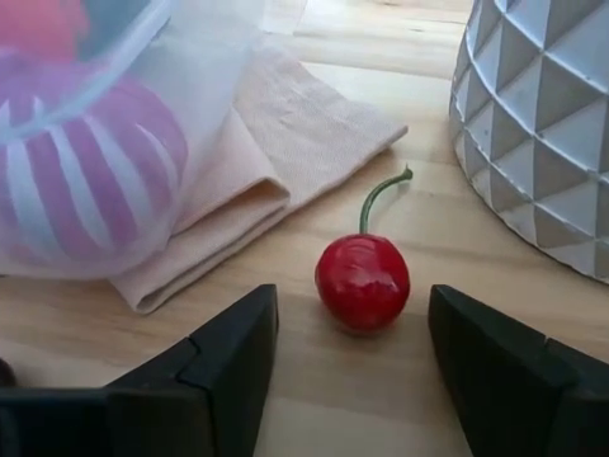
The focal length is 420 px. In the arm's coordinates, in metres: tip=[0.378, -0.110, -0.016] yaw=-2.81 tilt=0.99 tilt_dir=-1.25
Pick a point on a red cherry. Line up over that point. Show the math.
Red cherry: at (364, 279)
Going straight down, the gripper lands at: (361, 303)
Error right in the picture: about -0.001 m
Error up in the picture: about -0.002 m
Picture right, in the arm's axes = (cos(yaw), sin(yaw)) = (cos(-2.81), sin(-2.81)) = (-0.946, -0.326)
Picture up, in the arm's axes = (-sin(yaw), cos(yaw)) = (0.326, -0.946)
Move = error right * picture right + error up * picture up = -0.001 * (-0.946, -0.326) + (-0.002) * (0.326, -0.946) = (0.000, 0.002) m
Goal = tip + move = (0.378, -0.110) + (0.000, 0.002) = (0.378, -0.108) m
Length of the move = sqrt(0.000^2 + 0.002^2) = 0.002 m
Lined up already (within 0.02 m)? 0.002 < 0.02, so yes
